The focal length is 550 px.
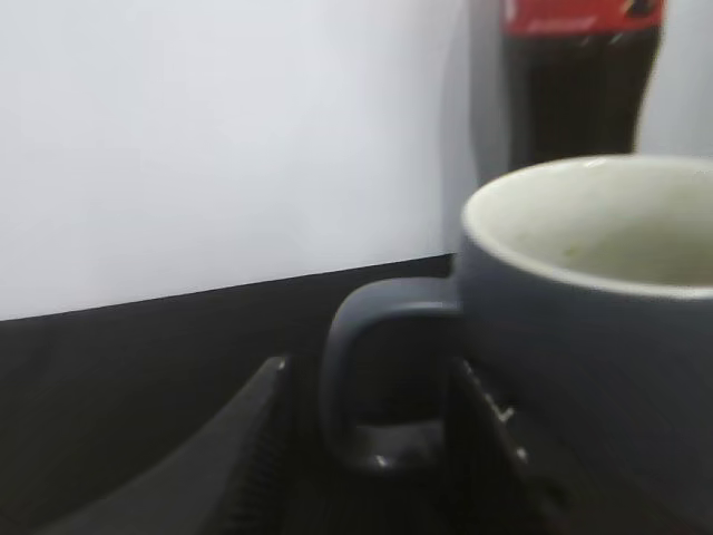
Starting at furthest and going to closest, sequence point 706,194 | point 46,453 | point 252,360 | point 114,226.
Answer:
point 114,226 → point 252,360 → point 46,453 → point 706,194

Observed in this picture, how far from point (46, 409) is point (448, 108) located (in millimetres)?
223

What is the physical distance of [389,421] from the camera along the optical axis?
19.6cm

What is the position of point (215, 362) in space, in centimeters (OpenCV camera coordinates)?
(-6.1, 4.9, 23.7)

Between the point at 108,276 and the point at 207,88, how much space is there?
0.11 meters

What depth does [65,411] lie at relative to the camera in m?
0.22

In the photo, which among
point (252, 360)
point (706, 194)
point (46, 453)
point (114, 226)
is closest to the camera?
point (706, 194)

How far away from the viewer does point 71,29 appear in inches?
9.35

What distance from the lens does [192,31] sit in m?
0.24

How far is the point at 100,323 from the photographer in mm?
277

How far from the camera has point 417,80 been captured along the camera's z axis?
10.52 inches

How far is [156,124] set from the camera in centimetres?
25.9

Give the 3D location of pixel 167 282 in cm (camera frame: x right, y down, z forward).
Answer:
(-10.1, 1.8, 29.4)

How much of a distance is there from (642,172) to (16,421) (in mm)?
237

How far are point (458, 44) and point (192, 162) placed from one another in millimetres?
140

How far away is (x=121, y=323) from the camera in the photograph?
27.5 cm

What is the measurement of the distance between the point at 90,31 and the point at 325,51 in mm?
102

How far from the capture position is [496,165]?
0.29 m

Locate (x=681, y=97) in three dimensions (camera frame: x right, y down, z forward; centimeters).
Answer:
(17.1, -8.0, 29.1)

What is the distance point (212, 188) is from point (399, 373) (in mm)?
133

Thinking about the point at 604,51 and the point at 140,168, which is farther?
the point at 140,168

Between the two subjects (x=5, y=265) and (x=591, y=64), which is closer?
(x=591, y=64)

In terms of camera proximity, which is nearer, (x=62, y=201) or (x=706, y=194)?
(x=706, y=194)
